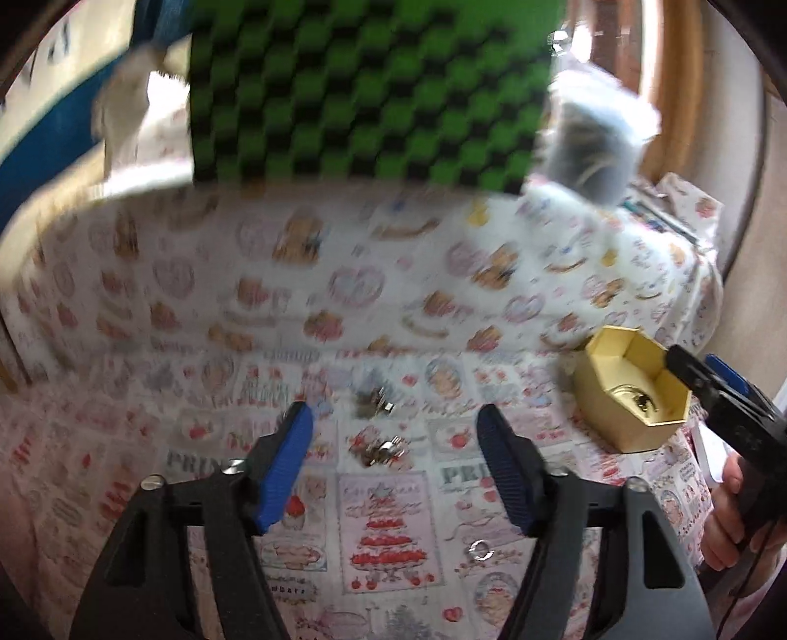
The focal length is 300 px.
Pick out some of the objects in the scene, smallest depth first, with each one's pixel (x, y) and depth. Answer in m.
- silver ring: [479, 551]; 0.130 m
- gold bracelet: [642, 400]; 0.205 m
- yellow octagonal box: [624, 390]; 0.221 m

